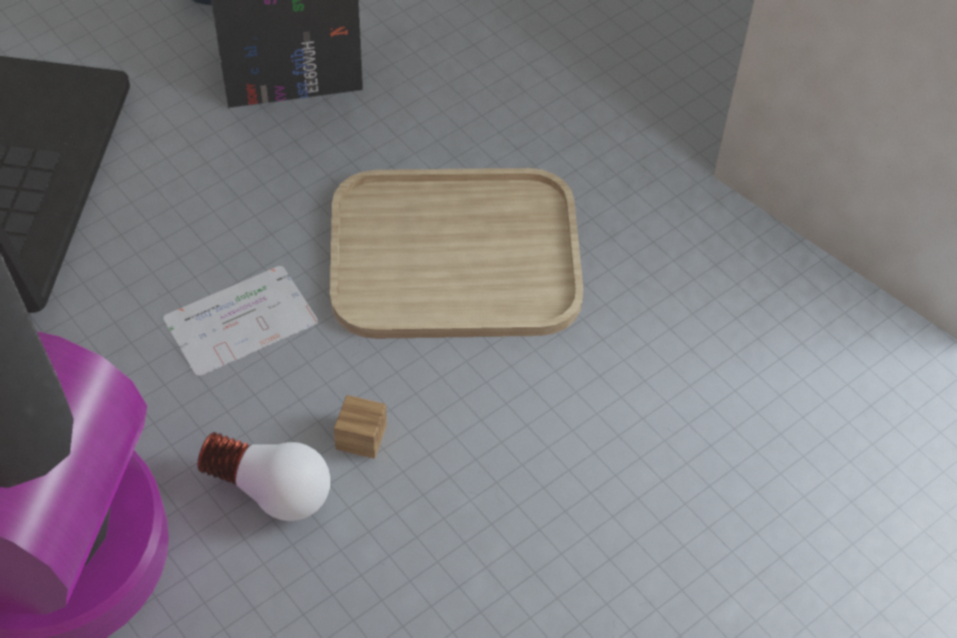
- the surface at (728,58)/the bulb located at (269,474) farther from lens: The surface at (728,58).
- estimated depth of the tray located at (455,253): 40.0 in.
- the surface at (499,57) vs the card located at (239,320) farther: The surface at (499,57).
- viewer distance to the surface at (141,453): 36.3 in.
